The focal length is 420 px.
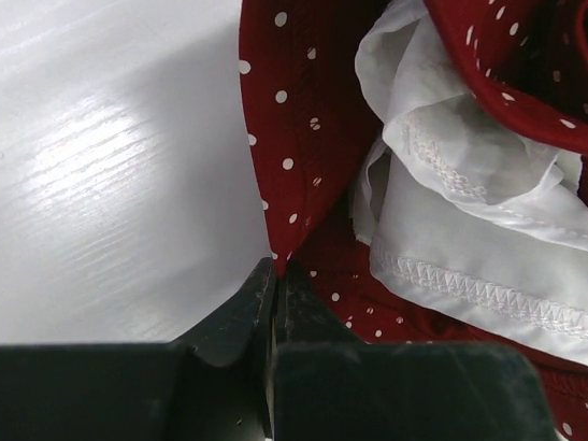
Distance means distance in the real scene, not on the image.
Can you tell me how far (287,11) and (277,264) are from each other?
6.6 centimetres

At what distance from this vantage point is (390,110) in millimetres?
89

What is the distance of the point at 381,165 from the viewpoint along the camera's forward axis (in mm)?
128

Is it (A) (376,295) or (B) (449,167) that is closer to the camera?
(B) (449,167)

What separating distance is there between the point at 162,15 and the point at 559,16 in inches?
4.52

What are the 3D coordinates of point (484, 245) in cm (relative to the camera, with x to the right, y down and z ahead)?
(4.5, 0.6, 9.9)

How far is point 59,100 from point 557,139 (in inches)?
5.33

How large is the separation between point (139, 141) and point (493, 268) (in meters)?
0.112

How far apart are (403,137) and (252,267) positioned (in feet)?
0.280

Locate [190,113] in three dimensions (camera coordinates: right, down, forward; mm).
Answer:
(-35, -36, 139)

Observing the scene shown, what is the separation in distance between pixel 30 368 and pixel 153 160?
0.378 ft

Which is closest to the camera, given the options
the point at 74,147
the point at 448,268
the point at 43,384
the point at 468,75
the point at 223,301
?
the point at 43,384

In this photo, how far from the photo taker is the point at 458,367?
3.2cm

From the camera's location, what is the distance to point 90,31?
0.126 metres

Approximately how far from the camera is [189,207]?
0.478 feet

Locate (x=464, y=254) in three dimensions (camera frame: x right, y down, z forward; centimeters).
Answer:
(4.1, 0.8, 10.0)

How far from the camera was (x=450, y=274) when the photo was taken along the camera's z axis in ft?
0.333

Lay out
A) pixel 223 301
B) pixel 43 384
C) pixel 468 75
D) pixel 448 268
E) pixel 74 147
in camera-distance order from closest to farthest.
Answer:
1. pixel 43 384
2. pixel 468 75
3. pixel 448 268
4. pixel 74 147
5. pixel 223 301

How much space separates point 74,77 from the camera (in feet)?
0.418

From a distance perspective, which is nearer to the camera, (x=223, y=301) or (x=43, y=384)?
(x=43, y=384)

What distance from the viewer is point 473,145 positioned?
0.092 metres

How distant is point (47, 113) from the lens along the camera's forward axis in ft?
0.420
